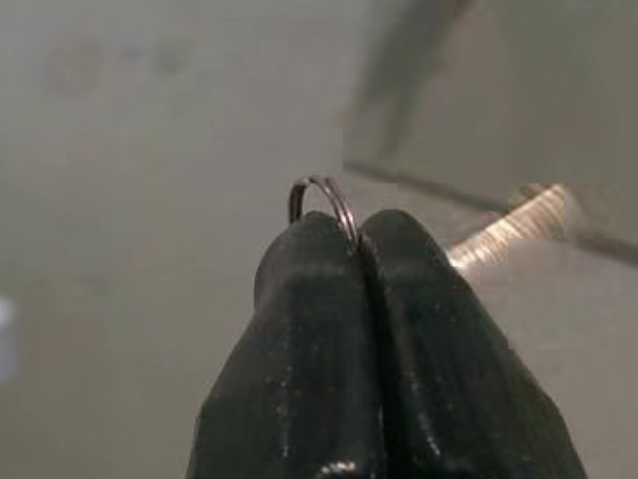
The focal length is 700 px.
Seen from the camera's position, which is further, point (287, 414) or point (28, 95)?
point (28, 95)

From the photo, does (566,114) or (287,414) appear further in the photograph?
(566,114)

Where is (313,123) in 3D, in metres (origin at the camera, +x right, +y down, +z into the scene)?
(-0.004, -0.066, 0.397)

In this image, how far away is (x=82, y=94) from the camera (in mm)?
499

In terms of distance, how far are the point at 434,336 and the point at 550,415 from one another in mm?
12

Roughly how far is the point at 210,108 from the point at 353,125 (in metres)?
0.11

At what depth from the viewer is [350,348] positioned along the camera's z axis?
6.7 centimetres

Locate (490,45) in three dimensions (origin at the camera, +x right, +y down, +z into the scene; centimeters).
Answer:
(7.9, -9.1, 32.9)

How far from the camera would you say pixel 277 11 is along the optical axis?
1.284 ft

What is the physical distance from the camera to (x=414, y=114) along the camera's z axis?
36.1 centimetres

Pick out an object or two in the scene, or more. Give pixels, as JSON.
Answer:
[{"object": "keys", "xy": [325, 199]}]

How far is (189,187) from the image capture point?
18.36 inches

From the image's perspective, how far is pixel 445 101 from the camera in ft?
1.15

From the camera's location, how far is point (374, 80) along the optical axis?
1.210 feet

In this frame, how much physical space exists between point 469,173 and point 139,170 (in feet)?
0.80

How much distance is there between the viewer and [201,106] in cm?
44.2

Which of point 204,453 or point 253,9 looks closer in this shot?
point 204,453

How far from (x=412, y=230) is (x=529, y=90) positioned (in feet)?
0.85
